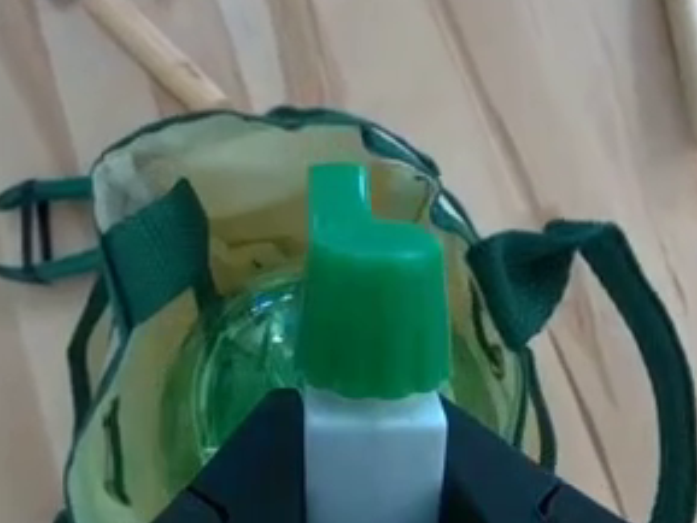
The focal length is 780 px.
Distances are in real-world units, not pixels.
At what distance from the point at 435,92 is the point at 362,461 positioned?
0.298m

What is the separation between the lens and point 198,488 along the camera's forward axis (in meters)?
0.073

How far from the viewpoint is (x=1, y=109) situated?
37.3 centimetres

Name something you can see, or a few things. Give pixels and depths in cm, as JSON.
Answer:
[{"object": "green spray bottle", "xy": [372, 314], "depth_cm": 8.1}]

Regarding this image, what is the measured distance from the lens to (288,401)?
3.84 inches

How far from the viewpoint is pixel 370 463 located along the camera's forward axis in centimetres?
8.0

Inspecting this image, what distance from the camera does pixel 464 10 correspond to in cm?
36.7

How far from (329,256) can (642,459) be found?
0.905 feet

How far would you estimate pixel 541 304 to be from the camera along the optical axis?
0.541ft

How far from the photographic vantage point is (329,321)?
0.274ft

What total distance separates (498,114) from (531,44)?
36mm

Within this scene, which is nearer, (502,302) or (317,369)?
(317,369)

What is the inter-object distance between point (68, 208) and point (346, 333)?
306 mm

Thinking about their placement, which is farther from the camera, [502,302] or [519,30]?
[519,30]

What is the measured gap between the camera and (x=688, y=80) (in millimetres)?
340

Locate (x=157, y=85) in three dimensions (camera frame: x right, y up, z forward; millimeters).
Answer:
(-91, 83, 369)

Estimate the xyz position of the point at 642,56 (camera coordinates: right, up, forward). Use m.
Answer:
(0.128, 0.089, 0.356)
